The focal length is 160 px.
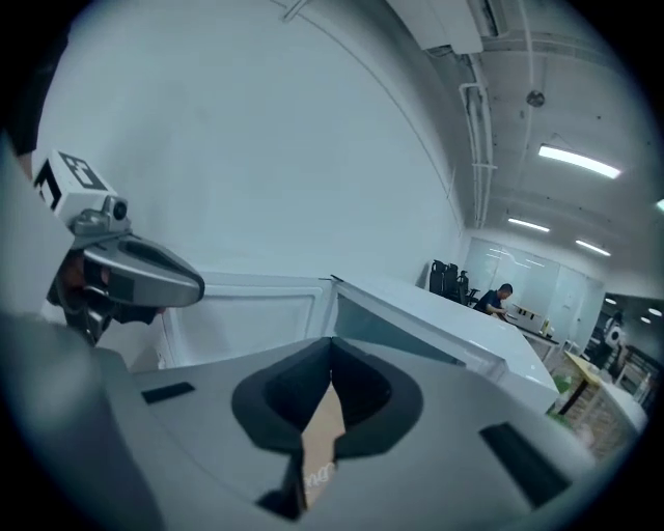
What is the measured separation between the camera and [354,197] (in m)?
0.782

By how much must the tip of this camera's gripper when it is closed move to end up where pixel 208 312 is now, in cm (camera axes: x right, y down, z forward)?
(-19.9, 3.0, 10.7)

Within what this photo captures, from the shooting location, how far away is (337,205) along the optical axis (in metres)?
0.727

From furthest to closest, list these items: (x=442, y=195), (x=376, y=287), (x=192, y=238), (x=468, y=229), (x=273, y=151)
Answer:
1. (x=468, y=229)
2. (x=442, y=195)
3. (x=273, y=151)
4. (x=192, y=238)
5. (x=376, y=287)

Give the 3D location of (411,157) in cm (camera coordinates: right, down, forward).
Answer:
(62.4, -83.8, 102.8)

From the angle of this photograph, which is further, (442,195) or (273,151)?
(442,195)

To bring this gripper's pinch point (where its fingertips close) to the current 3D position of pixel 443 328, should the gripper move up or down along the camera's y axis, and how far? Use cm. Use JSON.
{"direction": "down", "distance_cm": 4.4}

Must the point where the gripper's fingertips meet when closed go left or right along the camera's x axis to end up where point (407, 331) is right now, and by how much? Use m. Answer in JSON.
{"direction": "right", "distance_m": 0.129}

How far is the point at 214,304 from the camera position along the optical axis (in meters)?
0.217

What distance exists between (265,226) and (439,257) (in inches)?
104.09

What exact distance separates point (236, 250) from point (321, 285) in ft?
1.211

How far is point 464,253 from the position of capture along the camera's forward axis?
370.4cm

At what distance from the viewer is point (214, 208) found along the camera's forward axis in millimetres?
422

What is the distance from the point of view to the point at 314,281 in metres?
0.316

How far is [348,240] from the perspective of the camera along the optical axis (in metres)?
0.840

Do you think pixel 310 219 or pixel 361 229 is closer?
pixel 310 219

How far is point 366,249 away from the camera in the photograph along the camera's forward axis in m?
0.975

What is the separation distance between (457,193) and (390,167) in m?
2.301

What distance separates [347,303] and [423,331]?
0.206 m

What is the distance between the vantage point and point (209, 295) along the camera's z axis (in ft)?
0.677

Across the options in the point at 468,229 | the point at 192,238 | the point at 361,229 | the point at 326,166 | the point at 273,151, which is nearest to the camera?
the point at 192,238

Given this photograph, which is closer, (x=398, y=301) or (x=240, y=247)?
(x=398, y=301)

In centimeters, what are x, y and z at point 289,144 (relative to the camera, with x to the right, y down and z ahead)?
(-16.2, -45.0, 50.4)

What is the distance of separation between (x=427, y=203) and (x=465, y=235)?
11.889 ft

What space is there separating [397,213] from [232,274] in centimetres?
116.0

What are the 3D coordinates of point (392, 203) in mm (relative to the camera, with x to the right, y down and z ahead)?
(422, -414, 1023)

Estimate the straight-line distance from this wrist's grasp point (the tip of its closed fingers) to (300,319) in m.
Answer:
0.249
